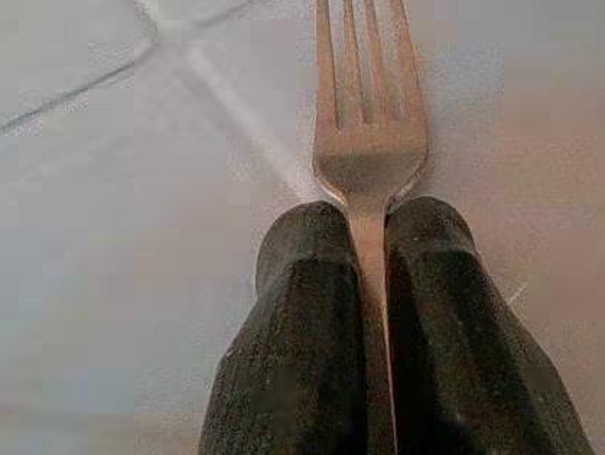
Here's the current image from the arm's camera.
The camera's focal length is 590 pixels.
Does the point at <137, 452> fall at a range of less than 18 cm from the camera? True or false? True
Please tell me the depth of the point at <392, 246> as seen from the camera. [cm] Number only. 9.3
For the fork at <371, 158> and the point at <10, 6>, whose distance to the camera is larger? point at <10, 6>
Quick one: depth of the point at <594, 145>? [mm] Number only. 114
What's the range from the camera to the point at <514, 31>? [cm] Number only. 13.6
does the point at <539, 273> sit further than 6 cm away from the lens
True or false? True
